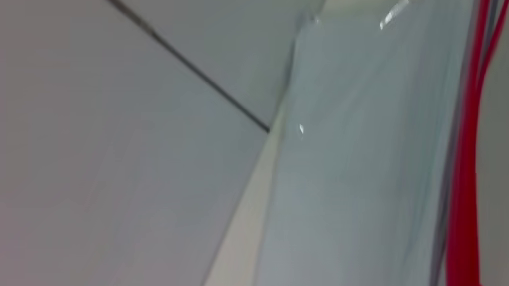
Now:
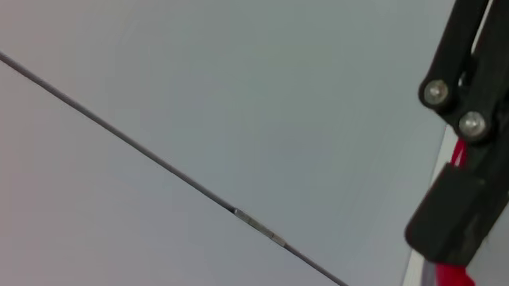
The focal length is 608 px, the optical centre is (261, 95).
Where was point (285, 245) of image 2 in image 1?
[155, 36]
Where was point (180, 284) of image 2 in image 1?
[20, 58]
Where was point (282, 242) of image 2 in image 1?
[152, 33]
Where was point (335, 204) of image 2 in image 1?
[218, 2]
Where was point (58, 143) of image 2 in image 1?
out of view
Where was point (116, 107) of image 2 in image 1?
out of view
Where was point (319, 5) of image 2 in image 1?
out of view
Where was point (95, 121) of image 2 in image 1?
out of view
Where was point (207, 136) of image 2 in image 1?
out of view
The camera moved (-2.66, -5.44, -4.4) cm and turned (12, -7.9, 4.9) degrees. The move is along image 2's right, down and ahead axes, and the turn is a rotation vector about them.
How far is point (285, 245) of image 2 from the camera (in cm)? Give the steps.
In image 1: (155, 36)
Lens distortion: small
With the camera's turn undone = (155, 36) rotated by (-12, 7.9, -4.9) degrees = (241, 169)
Disparity in y = 169 - 245 = -76 px
Pixels from centre = 169 - 95 = 74 px
Depth = (focal length * move down - pixels from centre * move ahead) / disparity = (608 * (-5.44) - 74 * (-4.4)) / (-76) = (-3307.52 - (-325.6)) / (-76) = -2981.92 / (-76) = 39.2 cm
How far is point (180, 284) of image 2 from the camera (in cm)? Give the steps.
In image 1: (20, 58)
Lens distortion: small
With the camera's turn undone = (20, 58) rotated by (-12, 7.9, -4.9) degrees = (114, 202)
Disparity in y = 202 - 284 = -82 px
Pixels from centre = 202 - 95 = 107 px
Depth = (focal length * move down - pixels from centre * move ahead) / disparity = (608 * (-5.44) - 107 * (-4.4)) / (-82) = (-3307.52 - (-470.8)) / (-82) = -2836.72 / (-82) = 34.6 cm
